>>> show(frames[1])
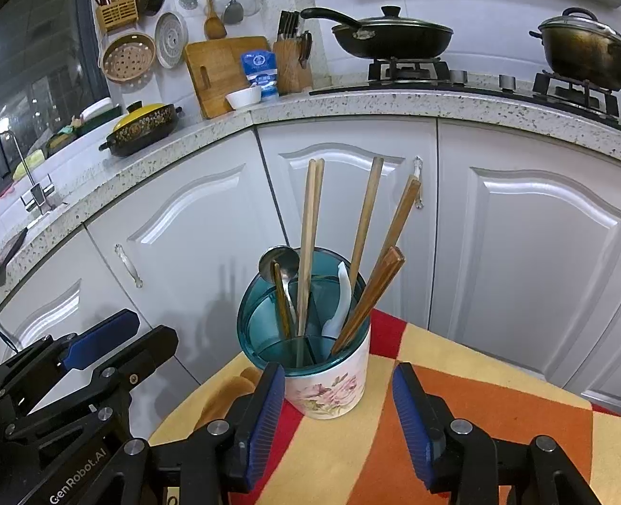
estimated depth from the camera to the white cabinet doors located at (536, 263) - 44.3 cm
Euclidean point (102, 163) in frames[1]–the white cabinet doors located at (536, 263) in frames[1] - 127.8 cm
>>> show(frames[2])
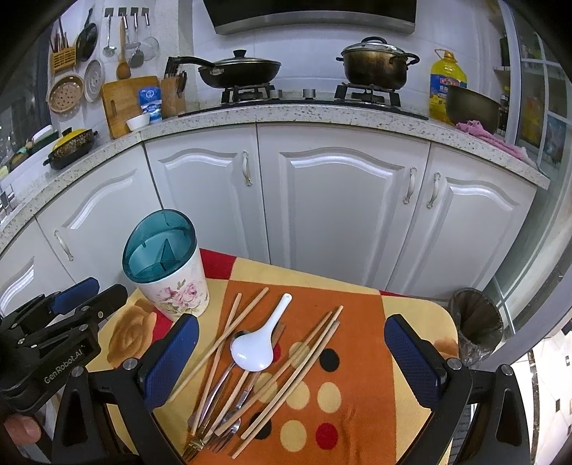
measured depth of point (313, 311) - 32.8 cm
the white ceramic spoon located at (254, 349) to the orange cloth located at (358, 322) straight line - 15.7 cm
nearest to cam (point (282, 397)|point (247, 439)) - Point (247, 439)
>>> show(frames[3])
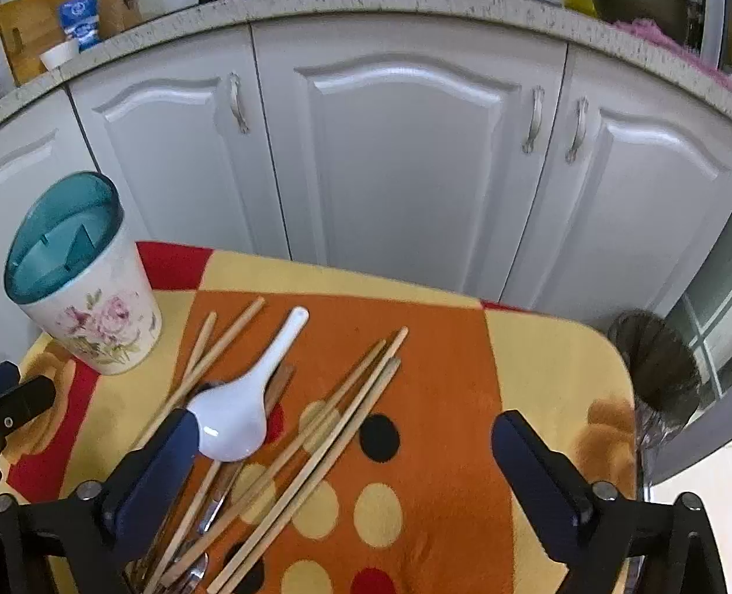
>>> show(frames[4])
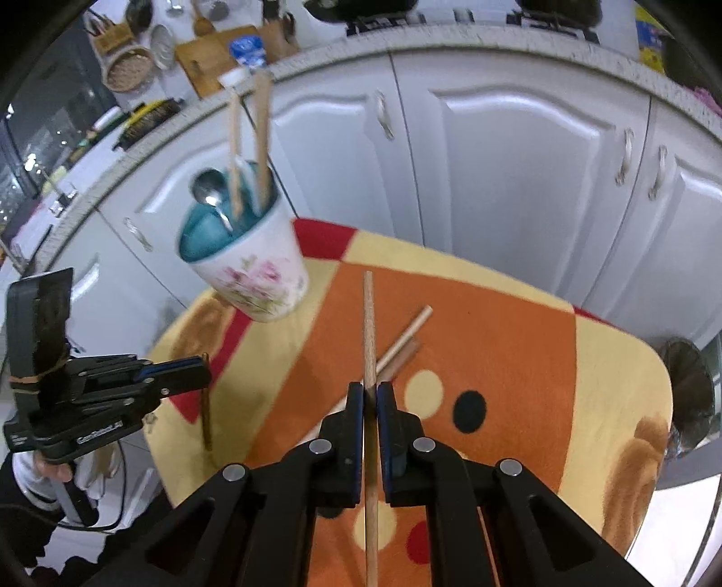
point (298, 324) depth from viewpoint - 28.8 cm
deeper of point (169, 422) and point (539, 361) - Point (169, 422)
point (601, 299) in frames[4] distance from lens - 47.7 cm
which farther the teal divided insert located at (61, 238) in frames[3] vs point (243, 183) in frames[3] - Point (243, 183) in frames[3]
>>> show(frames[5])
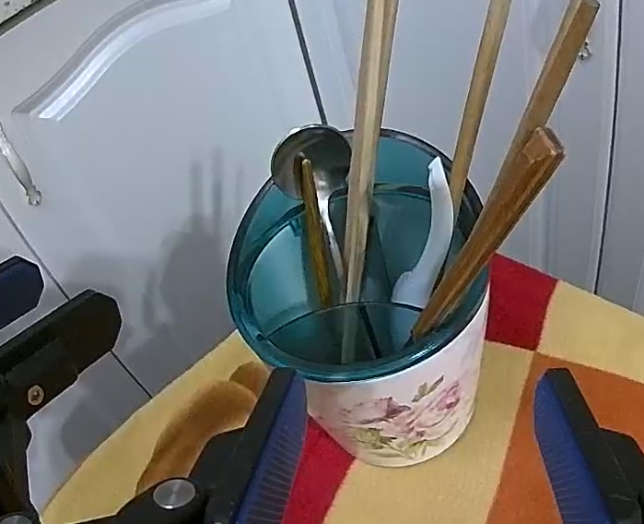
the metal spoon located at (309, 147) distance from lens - 26.4 cm
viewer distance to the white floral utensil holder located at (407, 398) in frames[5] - 23.2 cm
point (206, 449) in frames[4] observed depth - 22.6 cm
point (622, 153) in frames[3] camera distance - 42.6 cm
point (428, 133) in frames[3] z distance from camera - 49.4 cm
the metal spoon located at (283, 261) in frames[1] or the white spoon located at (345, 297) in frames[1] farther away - The metal spoon
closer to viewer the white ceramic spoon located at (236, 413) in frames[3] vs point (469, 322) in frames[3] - The white ceramic spoon located at (236, 413) in frames[3]
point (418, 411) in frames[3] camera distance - 24.0 cm
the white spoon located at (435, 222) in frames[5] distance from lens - 23.8 cm
